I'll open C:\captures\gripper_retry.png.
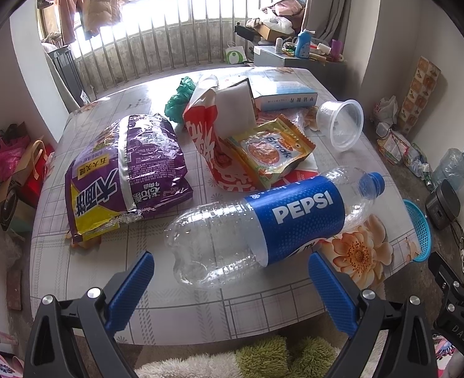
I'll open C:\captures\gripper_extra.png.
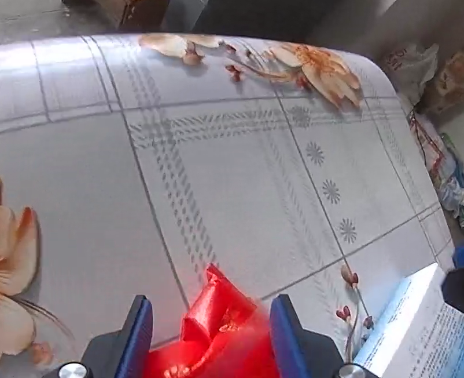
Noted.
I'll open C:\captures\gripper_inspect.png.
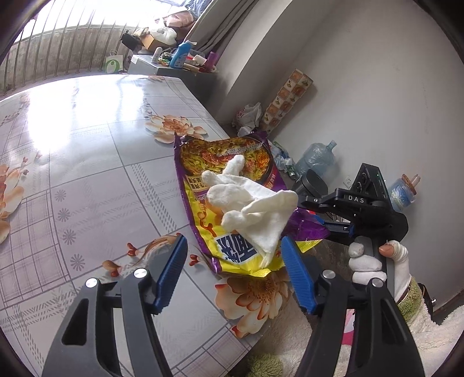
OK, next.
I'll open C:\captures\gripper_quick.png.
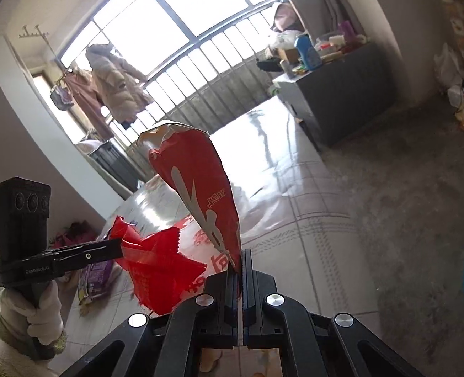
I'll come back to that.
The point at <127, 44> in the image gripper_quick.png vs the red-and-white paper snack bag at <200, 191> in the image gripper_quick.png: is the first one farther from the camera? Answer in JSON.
{"value": true}
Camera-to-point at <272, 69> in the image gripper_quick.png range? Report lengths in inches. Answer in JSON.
{"value_in": 65.0}
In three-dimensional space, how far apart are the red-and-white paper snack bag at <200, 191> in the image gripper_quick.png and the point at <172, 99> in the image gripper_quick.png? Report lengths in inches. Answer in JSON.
{"value_in": 96.8}
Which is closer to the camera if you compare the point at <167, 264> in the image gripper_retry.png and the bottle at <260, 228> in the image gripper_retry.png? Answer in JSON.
{"value": "bottle at <260, 228> in the image gripper_retry.png"}
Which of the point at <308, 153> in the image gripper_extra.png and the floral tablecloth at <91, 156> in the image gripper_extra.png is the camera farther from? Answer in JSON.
{"value": "point at <308, 153> in the image gripper_extra.png"}
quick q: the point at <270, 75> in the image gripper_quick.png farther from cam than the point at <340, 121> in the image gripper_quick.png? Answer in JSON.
{"value": true}
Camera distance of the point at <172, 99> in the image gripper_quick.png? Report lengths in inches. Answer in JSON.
{"value_in": 88.2}
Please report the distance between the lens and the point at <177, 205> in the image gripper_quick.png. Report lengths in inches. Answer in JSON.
{"value_in": 15.0}
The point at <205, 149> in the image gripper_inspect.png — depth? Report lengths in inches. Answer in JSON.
{"value_in": 10.4}
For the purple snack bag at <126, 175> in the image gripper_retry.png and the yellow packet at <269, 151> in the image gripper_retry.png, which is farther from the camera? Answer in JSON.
{"value": "yellow packet"}
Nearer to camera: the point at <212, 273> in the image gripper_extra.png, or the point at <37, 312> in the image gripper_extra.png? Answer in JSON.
{"value": "point at <37, 312> in the image gripper_extra.png"}
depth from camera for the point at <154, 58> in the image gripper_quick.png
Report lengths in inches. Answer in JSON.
{"value_in": 80.7}
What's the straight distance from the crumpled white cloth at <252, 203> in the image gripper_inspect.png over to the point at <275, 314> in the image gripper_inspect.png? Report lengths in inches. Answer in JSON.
{"value_in": 4.9}
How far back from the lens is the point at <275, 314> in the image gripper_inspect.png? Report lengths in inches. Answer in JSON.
{"value_in": 6.1}
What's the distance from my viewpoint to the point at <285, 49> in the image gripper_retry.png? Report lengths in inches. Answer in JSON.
{"value_in": 37.4}
